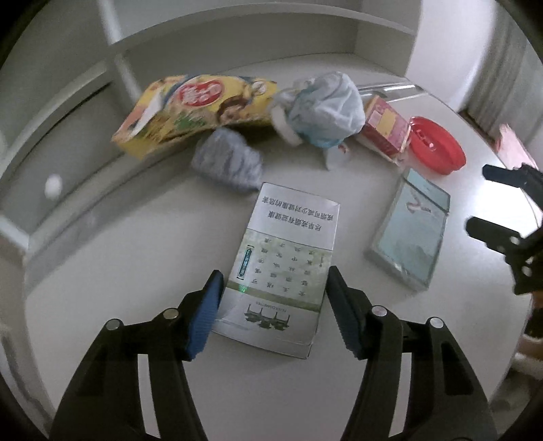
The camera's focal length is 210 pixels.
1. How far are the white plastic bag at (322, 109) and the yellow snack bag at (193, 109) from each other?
approximately 4.8 inches
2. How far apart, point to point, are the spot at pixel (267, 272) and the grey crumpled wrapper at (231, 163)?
approximately 3.0 inches
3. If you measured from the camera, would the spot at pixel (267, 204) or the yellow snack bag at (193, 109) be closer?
the spot at pixel (267, 204)
